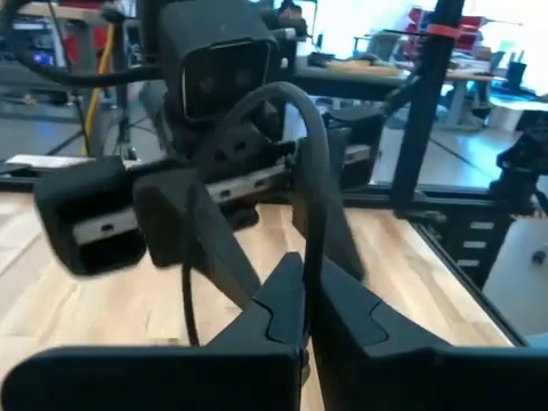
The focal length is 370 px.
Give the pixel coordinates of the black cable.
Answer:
(309, 183)

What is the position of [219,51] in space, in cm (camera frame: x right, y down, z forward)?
(-2.5, -7.0, 16.8)

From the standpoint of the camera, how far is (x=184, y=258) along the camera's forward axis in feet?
0.621

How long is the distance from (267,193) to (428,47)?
0.490 m

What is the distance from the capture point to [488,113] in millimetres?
4005

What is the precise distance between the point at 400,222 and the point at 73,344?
528 millimetres

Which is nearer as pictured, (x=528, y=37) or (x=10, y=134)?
(x=10, y=134)

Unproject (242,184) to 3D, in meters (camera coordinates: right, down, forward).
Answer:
(-0.017, -0.012, 0.204)

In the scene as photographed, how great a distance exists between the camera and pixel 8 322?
0.363 metres

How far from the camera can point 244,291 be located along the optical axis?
0.477 ft

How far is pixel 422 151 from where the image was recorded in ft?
2.101

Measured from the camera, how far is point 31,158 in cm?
72.9

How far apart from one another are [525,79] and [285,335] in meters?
4.886

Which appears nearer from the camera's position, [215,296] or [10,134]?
[215,296]

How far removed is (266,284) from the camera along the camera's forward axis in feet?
0.270

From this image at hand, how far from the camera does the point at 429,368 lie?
0.039m

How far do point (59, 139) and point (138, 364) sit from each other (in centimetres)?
341.0

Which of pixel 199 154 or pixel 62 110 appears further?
pixel 62 110
